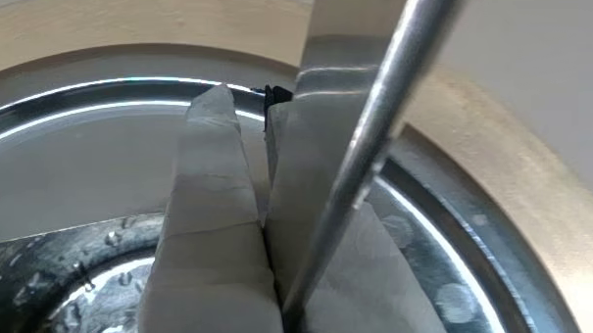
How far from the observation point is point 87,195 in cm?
17.8

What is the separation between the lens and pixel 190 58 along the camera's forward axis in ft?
0.651

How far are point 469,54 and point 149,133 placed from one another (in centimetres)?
11.0

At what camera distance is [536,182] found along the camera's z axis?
205 mm

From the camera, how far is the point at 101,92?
0.622 ft

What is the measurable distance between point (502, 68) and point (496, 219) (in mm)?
55

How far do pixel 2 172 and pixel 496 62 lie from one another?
0.162m

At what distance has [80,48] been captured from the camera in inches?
7.60

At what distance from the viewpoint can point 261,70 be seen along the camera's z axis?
20.2cm

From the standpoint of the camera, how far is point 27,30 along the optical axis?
0.192 m

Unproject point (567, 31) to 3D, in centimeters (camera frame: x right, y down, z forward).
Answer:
(9.1, -4.6, 22.8)

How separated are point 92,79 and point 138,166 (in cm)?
3.2

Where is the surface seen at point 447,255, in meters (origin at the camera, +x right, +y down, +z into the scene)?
(0.042, 0.025, 0.189)

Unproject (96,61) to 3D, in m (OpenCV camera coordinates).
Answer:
(-0.063, -0.033, 0.192)

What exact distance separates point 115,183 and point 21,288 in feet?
0.129

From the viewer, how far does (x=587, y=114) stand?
0.218m

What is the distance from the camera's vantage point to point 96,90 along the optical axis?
0.190m
